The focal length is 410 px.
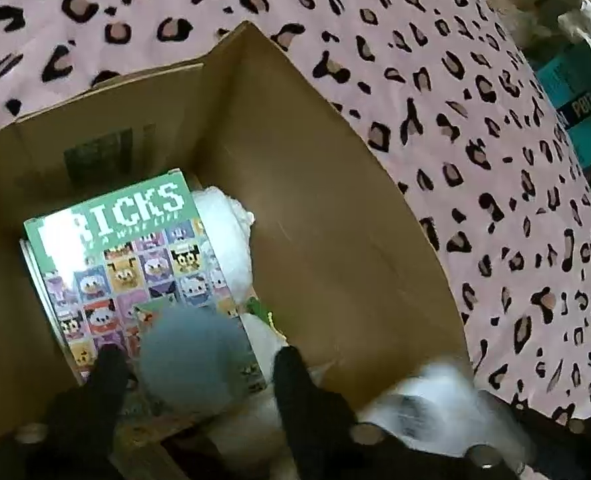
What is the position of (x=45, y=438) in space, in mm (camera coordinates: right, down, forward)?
(-48, 41, 65)

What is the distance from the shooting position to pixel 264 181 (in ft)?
0.724

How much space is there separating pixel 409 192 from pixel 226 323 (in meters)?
0.248

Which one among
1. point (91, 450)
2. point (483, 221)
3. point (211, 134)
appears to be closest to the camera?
point (91, 450)

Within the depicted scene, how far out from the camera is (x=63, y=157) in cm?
14.1

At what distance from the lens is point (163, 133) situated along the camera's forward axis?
0.169 m

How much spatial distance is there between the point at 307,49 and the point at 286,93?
9.25 inches

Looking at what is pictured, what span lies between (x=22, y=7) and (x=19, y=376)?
320mm

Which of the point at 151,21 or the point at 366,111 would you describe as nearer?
the point at 151,21

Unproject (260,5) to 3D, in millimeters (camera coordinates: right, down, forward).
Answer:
(-23, -229, 357)

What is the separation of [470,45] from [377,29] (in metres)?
0.162

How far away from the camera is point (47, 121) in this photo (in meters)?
0.115

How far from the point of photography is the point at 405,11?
0.443m

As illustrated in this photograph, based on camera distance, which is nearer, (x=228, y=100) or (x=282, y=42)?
(x=228, y=100)

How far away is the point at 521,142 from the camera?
46.3 centimetres

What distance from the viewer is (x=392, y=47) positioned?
0.410 metres

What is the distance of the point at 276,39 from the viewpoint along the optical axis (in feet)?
1.159
